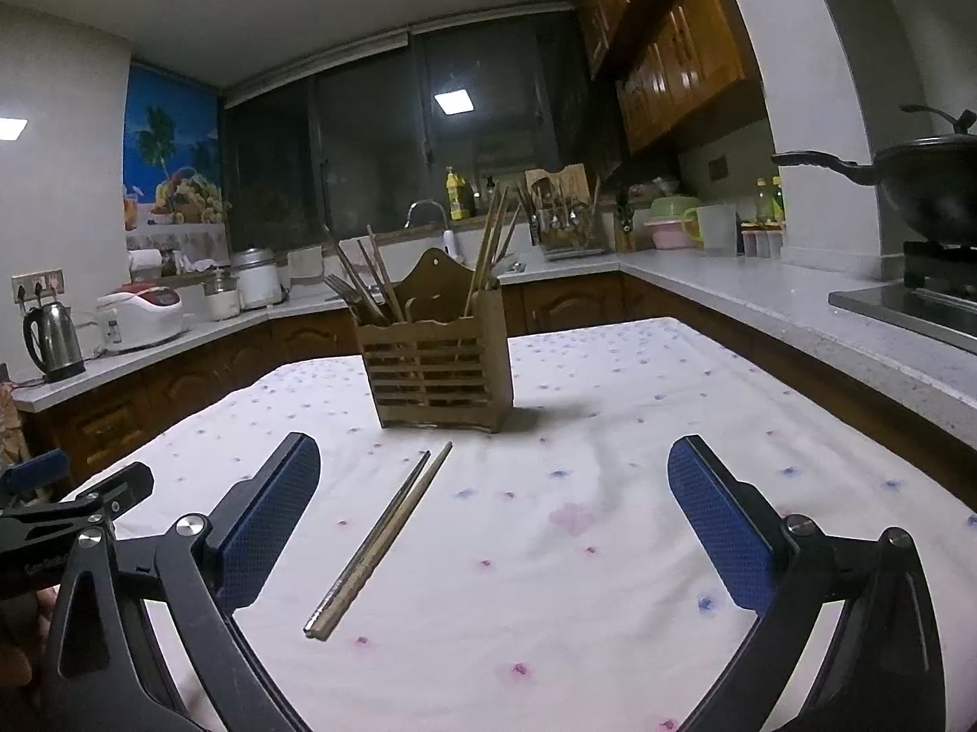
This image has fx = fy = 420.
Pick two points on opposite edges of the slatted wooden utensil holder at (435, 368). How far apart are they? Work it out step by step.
True size ≈ 18.6 cm
Opposite edges: (423, 255), (441, 426)
Apparent size = √((441 - 423)² + (426 - 255)²) = 172 px
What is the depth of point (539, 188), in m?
1.729
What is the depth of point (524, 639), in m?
0.154
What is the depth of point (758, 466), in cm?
24.1
